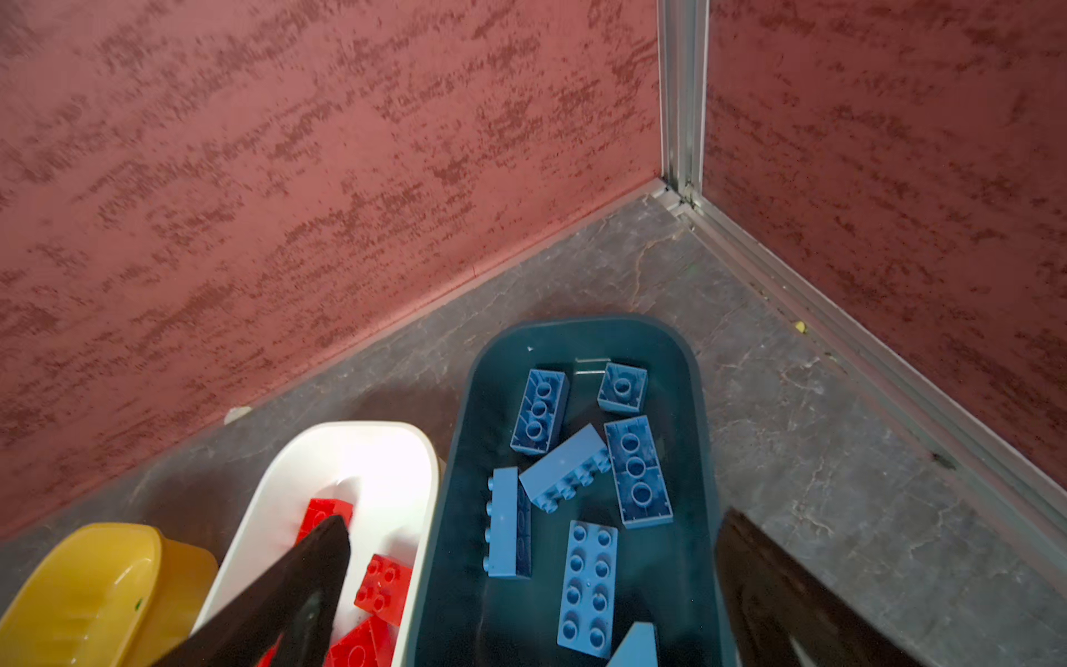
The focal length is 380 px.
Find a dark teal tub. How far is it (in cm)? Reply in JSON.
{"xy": [483, 621], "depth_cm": 25.2}
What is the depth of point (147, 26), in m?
0.24
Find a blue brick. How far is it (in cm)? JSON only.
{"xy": [635, 462], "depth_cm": 26.5}
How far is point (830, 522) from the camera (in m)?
0.23
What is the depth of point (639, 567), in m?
0.24
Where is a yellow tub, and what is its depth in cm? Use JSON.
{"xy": [109, 601], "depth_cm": 35.7}
